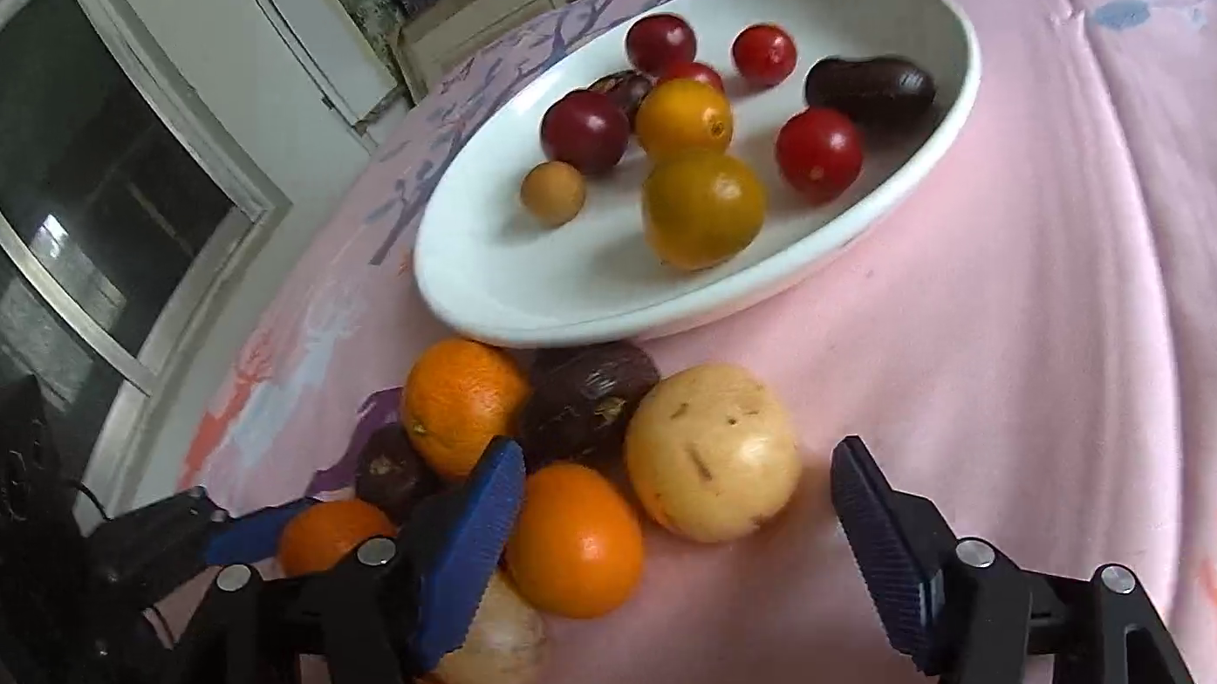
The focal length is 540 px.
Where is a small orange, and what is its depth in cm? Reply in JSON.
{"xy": [577, 551], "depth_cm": 10.8}
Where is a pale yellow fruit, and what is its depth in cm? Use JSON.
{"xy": [712, 451], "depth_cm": 10.7}
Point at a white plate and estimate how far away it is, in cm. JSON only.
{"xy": [468, 272], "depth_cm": 21.5}
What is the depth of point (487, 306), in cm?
18.8
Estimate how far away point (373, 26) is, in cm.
124.2
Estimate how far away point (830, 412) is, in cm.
13.4
